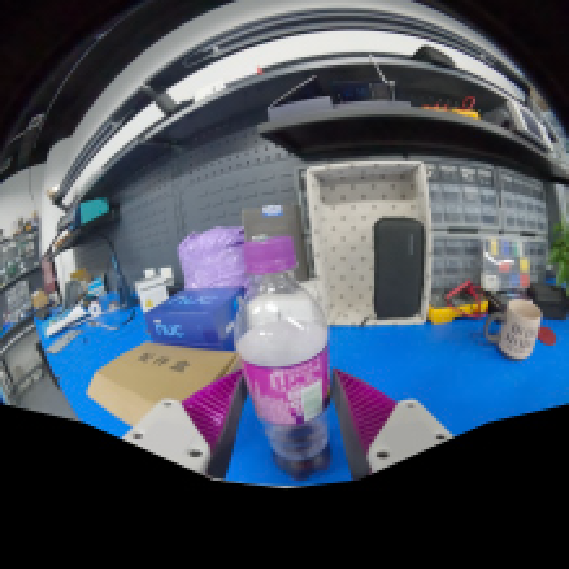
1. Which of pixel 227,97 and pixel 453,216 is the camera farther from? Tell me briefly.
Of the two, pixel 227,97 and pixel 453,216, the farther is pixel 227,97.
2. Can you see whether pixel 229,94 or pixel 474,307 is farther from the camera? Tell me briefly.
Out of pixel 229,94 and pixel 474,307, the one further from the camera is pixel 229,94.
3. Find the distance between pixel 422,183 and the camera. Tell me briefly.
The distance from the camera to pixel 422,183 is 36 cm.
